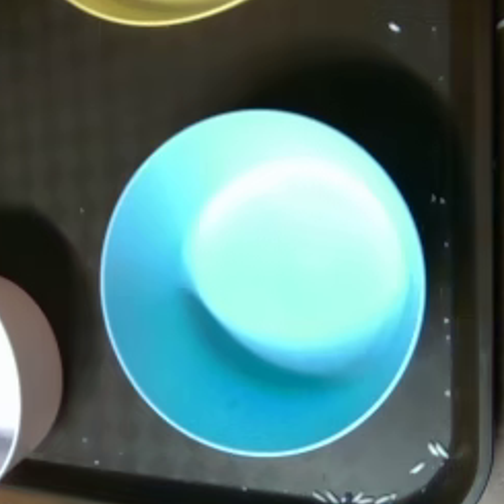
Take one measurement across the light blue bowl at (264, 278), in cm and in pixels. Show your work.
Real size ~ 12.3 cm
Edges: (264, 110), (264, 457)
Size in the image = 457 - 110 = 347 px
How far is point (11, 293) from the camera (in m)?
0.319
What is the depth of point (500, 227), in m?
0.229
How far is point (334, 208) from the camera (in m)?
0.252
